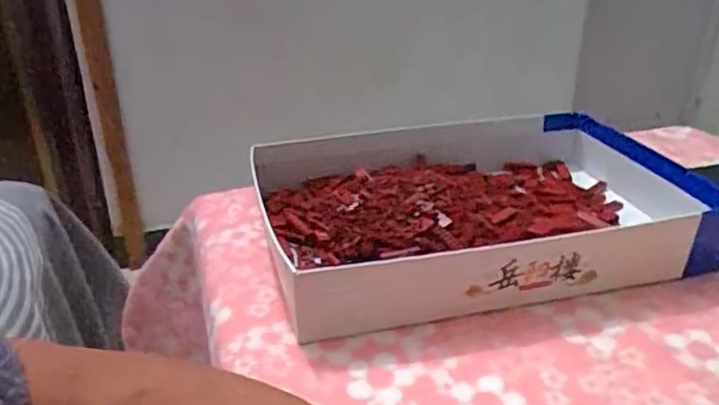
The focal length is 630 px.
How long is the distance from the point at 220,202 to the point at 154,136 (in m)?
0.27

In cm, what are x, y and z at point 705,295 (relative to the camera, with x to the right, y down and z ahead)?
(26.2, 7.0, 48.7)

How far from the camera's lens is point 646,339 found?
43.5cm

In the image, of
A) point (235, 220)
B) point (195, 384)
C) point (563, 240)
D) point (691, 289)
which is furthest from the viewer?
point (235, 220)

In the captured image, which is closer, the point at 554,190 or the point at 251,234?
the point at 251,234

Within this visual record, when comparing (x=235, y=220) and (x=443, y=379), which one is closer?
(x=443, y=379)

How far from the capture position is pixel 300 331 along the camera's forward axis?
1.441 feet

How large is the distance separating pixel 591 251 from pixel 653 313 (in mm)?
64

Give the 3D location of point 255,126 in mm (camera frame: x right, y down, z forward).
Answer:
(-115, -83, 683)

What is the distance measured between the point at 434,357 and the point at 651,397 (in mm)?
131

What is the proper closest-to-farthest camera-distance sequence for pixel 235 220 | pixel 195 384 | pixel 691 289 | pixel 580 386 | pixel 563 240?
pixel 195 384
pixel 580 386
pixel 563 240
pixel 691 289
pixel 235 220

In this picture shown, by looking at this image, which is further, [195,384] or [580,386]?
[580,386]

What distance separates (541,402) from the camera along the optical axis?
0.38 metres

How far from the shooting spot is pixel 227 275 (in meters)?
0.50

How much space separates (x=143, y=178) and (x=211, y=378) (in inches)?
28.38

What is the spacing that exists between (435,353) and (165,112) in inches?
19.34

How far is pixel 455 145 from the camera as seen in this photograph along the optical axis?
0.67 m

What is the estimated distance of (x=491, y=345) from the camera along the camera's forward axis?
0.43 m

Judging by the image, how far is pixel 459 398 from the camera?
1.261 feet

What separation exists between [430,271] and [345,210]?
131mm

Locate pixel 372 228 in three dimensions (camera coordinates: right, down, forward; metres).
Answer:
(0.010, 0.021, 0.515)

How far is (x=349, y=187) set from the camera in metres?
0.57

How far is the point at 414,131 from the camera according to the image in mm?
638
